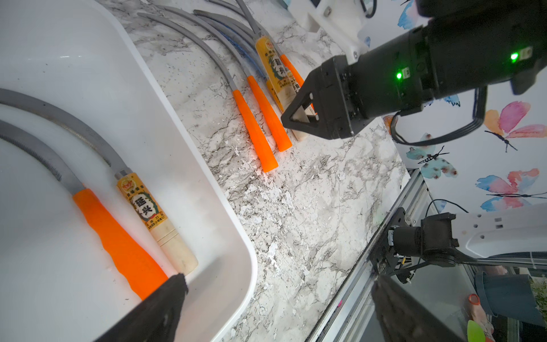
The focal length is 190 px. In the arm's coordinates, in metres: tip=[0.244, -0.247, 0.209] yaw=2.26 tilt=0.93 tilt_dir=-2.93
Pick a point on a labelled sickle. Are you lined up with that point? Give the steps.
Labelled sickle: pixel (154, 213)
Where the gripper would land if lowered straight down: (198, 257)
Offset right in the image ≈ -0.058 m
Offset up in the image ≈ 0.048 m
Image right, in the arm's axes = (cos(yaw), sin(yaw)) = (cos(2.26), sin(2.26)) = (-0.636, 0.772)
Image up, in the arm's axes = (-sin(yaw), cos(yaw)) = (-0.772, -0.636)
Move = offset right * image right + offset up * image up = -0.058 * (-0.636, 0.772) + 0.048 * (-0.772, -0.636) = (0.000, -0.075) m
Target = tip + move = (0.244, -0.247) + (0.000, -0.075) = (0.244, -0.322) m
Length of the move = sqrt(0.000^2 + (-0.075)^2) = 0.075 m
Lined up (within 0.02 m)? 0.075 >= 0.02, so no
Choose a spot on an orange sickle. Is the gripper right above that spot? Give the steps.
Orange sickle: pixel (118, 246)
Where the gripper would land if lowered straight down: (198, 257)
Offset right in the image ≈ -0.086 m
Offset up in the image ≈ 0.015 m
Image right, in the arm's axes = (cos(yaw), sin(yaw)) = (cos(2.26), sin(2.26)) = (-0.636, 0.772)
Image up, in the arm's axes = (-sin(yaw), cos(yaw)) = (-0.772, -0.636)
Move = offset right * image right + offset up * image up = -0.086 * (-0.636, 0.772) + 0.015 * (-0.772, -0.636) = (0.043, -0.076) m
Target = tip + move = (0.244, -0.247) + (0.043, -0.076) = (0.287, -0.323) m
Length of the move = sqrt(0.043^2 + (-0.076)^2) = 0.087 m
Lined up (within 0.02 m)? 0.087 >= 0.02, so no
